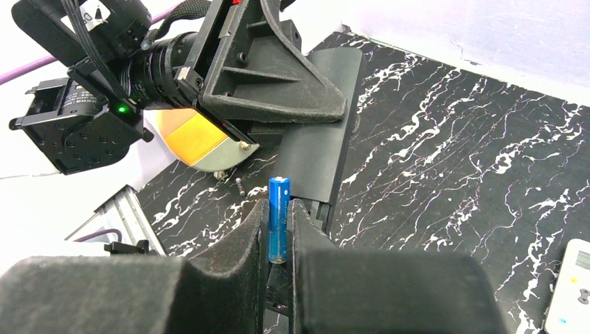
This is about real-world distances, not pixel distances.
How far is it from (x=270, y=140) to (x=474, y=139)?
47.3 centimetres

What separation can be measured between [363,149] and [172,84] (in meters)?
0.44

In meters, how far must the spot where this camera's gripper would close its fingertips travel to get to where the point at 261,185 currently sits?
0.47

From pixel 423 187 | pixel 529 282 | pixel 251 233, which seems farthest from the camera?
pixel 423 187

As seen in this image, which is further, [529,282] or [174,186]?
[174,186]

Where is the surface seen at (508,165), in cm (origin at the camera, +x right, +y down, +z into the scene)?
(34.9, -0.7, 49.0)

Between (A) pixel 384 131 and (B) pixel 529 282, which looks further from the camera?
(A) pixel 384 131

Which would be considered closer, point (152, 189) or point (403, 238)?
point (403, 238)

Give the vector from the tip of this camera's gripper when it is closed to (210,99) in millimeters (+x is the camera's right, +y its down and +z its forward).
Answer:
(-41, -58, 23)

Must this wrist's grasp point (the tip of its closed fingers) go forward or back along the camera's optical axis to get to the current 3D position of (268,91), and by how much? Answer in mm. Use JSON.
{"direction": "forward", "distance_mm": 28}

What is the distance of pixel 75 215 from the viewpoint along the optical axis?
2.268 ft

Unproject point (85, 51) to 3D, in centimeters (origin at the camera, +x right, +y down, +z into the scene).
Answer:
(-14.5, -8.2, 20.6)

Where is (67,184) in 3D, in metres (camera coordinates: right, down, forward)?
(-0.493, 0.030, 0.646)

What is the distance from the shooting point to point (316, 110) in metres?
0.16

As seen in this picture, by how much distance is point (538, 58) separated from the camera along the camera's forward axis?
54.1 centimetres

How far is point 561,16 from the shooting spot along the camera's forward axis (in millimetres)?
475

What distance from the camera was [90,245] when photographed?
421mm

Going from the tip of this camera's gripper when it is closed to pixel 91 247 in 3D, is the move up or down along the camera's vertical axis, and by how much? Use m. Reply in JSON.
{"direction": "down", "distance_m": 0.091}

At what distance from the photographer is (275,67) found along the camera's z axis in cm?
18.3

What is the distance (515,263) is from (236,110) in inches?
17.28

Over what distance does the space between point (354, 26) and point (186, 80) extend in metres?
0.80

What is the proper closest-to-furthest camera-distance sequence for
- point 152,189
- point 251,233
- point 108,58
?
point 251,233, point 108,58, point 152,189

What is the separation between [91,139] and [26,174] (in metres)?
0.07

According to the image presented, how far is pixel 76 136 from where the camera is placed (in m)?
0.23

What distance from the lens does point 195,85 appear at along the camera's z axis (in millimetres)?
176

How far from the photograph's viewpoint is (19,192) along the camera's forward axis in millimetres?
595

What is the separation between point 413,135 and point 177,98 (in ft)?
1.55
